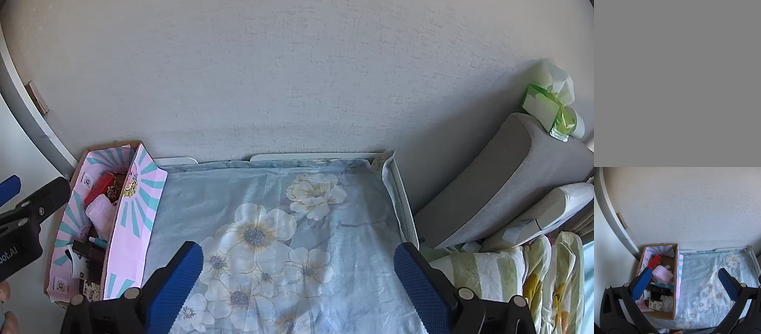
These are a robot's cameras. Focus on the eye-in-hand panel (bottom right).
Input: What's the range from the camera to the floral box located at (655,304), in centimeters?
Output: approximately 27 cm
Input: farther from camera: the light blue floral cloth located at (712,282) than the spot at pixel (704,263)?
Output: no
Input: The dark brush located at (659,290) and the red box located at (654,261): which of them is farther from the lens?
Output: the red box
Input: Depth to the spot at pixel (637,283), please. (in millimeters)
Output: approximately 70 mm
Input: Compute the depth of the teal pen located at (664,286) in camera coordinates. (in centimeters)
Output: approximately 31 cm
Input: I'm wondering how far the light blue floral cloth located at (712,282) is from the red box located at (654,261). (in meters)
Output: approximately 0.31 m
